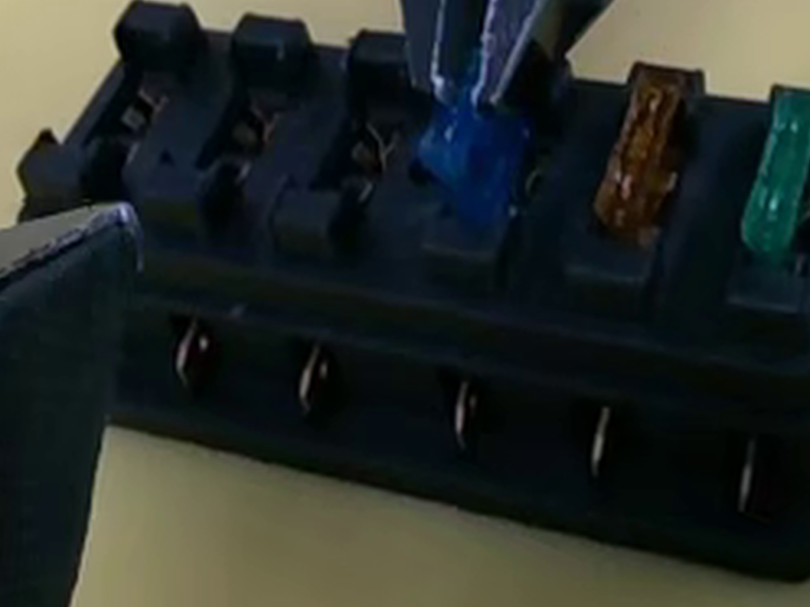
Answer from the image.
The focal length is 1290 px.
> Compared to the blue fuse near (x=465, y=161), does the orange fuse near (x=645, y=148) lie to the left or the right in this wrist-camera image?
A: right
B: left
A
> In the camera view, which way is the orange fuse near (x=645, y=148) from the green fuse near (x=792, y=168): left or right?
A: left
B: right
A
